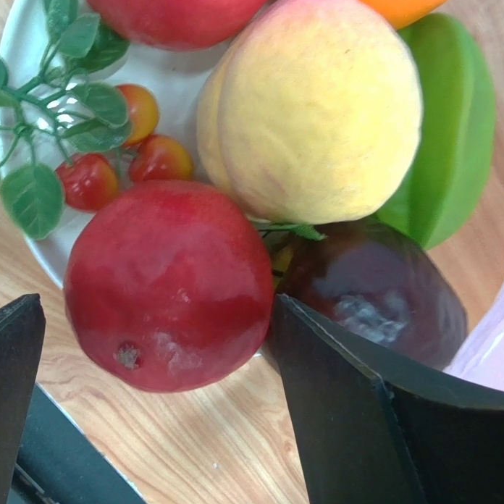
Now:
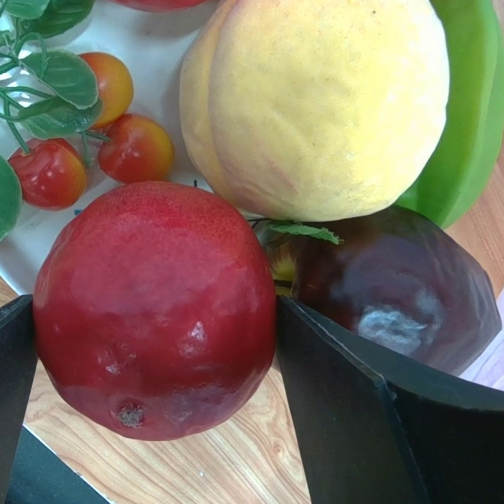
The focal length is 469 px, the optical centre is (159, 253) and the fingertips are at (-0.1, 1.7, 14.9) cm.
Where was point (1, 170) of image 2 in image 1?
[48, 178]
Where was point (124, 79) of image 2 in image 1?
[151, 105]
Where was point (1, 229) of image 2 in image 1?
[45, 227]
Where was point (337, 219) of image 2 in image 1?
[326, 222]
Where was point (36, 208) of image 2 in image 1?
[75, 211]
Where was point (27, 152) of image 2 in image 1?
[71, 164]
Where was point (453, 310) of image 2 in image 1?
[418, 314]
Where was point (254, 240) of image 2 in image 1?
[252, 233]
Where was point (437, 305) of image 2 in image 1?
[404, 306]
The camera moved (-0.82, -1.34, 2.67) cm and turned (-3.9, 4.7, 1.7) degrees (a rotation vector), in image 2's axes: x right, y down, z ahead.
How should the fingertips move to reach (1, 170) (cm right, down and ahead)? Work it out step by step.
Match in image 1: (48, 178)
Lens distortion: small
With the camera's turn undone = (48, 178) rotated by (3.9, -4.7, -1.7) degrees = (2, 147)
Shift in y = 147 - 170 = -23 px
Pixels from centre = 147 - 253 = -106 px
Depth = (focal length · move down - pixels from centre · move ahead) / shift = (469 · (-1.34) - (-106) · 2.67) / (-23) = (-628.46 - (-283.02)) / (-23) = -345.44 / (-23) = 15.0 cm
Right of the camera = (x - centre x) · depth / focal length = (1 - 159) · 15.0 / 469 = -5.1 cm
Down from the camera = (y - centre y) · depth / focal length = (170 - 253) · 15.0 / 469 = -2.7 cm
From the fingertips = (right, down, depth) - fingertips = (-5.1, -2.7, 15.0) - (-0.1, 1.7, 14.9) = (-5.0, -4.4, 0.1) cm
Between the fingers? no
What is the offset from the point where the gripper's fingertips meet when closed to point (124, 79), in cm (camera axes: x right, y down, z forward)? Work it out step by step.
Match in image 1: (151, 105)
Lens distortion: small
With the camera's turn undone = (151, 105) rotated by (3.9, -4.7, -1.7) degrees = (107, 69)
Shift in x = 107 - 124 = -17 px
Pixels from centre = 107 - 159 = -52 px
Depth = (focal length · move right - pixels from centre · move ahead) / shift = (469 · (-0.82) - (-52) · 2.67) / (-17) = (-384.58 - (-138.84)) / (-17) = -245.74 / (-17) = 14.5 cm
Right of the camera = (x - centre x) · depth / focal length = (124 - 159) · 14.5 / 469 = -1.1 cm
Down from the camera = (y - centre y) · depth / focal length = (79 - 253) · 14.5 / 469 = -5.4 cm
From the fingertips = (right, down, depth) - fingertips = (-1.1, -5.4, 14.5) - (-0.1, 1.7, 14.9) = (-1.0, -7.1, -0.4) cm
Between the fingers? no
